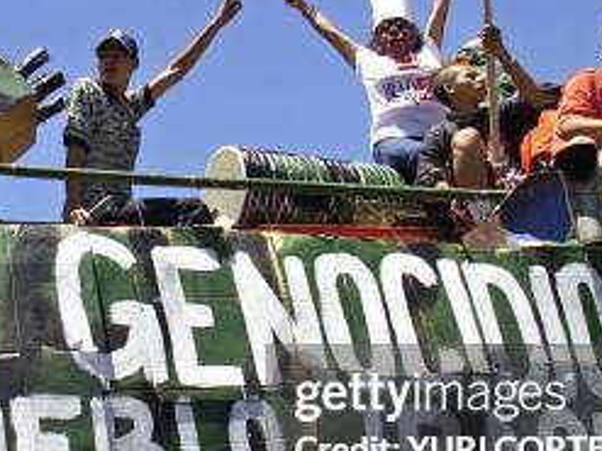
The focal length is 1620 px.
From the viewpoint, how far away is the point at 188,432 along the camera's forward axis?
6.51 meters

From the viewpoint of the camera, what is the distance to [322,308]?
708cm

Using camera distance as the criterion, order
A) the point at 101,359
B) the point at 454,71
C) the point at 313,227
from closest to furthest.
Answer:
the point at 101,359 → the point at 313,227 → the point at 454,71

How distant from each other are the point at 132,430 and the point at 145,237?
2.93ft

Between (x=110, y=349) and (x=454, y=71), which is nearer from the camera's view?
(x=110, y=349)

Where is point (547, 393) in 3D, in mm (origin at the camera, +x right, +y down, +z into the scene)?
(1110, 764, 7470)

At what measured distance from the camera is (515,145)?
9653 millimetres

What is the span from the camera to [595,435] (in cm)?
750

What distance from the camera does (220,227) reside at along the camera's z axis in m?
7.03

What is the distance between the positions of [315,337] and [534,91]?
2.86 metres

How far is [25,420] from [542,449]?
7.93 feet

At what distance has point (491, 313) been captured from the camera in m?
7.50

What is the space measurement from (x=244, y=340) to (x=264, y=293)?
256mm

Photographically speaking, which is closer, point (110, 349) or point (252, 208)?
point (110, 349)

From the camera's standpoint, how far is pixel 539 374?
749cm

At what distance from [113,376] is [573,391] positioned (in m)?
2.28

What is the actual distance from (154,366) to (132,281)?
0.39 m

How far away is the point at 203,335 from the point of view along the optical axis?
675 cm

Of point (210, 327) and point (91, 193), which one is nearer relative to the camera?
point (210, 327)

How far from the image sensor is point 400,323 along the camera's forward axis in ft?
23.8

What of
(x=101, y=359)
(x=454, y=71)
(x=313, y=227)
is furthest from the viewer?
(x=454, y=71)

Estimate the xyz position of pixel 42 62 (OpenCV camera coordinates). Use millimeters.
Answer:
(-1285, -816, 7986)

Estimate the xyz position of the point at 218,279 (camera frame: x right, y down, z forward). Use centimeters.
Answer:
(-35, 23, 692)
